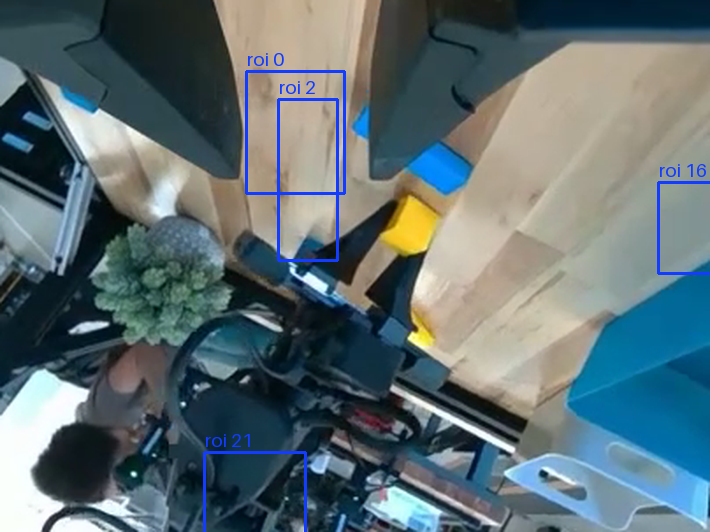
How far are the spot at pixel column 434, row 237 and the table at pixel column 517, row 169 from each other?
12.1 cm.

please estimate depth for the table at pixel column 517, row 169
33.6 cm.

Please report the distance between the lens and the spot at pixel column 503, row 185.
35.4 cm.

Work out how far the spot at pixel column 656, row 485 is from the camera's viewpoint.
47.6 cm.

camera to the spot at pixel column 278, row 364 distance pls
36.3 cm.

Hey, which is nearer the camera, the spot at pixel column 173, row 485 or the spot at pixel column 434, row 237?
The spot at pixel column 173, row 485.

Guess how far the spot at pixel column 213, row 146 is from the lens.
8.9 cm.

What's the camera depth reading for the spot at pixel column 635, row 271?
36.6 cm.

